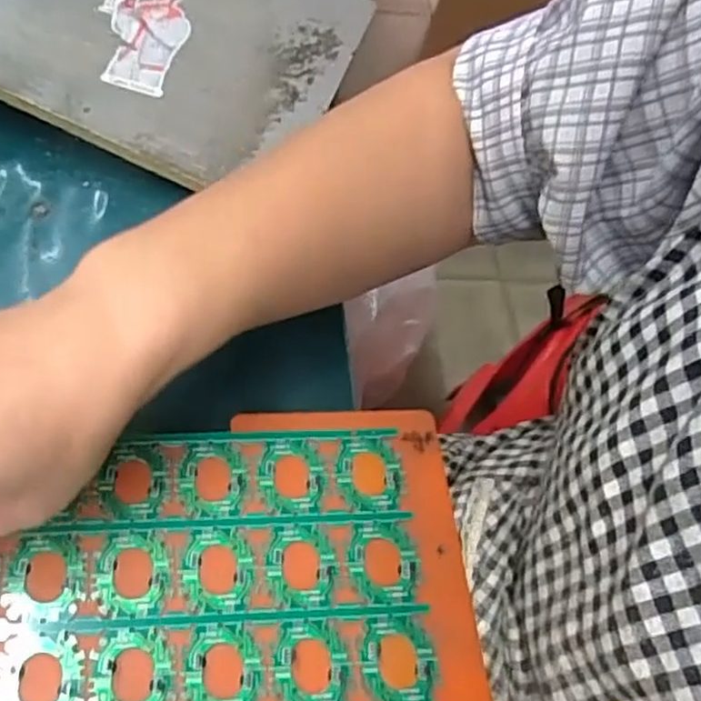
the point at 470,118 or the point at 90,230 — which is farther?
the point at 90,230

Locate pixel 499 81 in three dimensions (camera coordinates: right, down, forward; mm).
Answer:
(57, -108, 311)

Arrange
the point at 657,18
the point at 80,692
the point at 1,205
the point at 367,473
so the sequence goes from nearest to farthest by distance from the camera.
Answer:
1. the point at 80,692
2. the point at 657,18
3. the point at 367,473
4. the point at 1,205

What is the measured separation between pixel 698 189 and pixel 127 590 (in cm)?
24.1

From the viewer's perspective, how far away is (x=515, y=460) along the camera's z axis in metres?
0.400

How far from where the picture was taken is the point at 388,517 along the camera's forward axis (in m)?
0.287

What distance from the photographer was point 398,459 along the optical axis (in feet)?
0.998

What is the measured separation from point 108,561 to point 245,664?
0.221 ft

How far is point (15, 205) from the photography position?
0.349 meters

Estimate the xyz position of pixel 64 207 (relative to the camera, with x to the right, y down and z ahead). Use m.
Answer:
(-0.158, -0.077, 0.358)

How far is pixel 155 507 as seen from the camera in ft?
0.872

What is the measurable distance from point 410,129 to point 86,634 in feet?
0.792

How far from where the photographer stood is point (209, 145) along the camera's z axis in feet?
1.238

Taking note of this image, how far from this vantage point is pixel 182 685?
23.2 cm

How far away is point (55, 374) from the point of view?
0.207m

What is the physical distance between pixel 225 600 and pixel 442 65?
255 millimetres

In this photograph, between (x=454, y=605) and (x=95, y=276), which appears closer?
(x=95, y=276)

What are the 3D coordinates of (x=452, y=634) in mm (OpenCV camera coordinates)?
(39, 115, 269)

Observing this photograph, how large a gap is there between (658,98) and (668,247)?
5.4 centimetres

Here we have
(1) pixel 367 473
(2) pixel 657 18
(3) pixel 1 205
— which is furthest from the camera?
(3) pixel 1 205

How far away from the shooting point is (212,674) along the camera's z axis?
23.7 cm

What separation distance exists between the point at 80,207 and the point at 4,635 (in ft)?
0.758
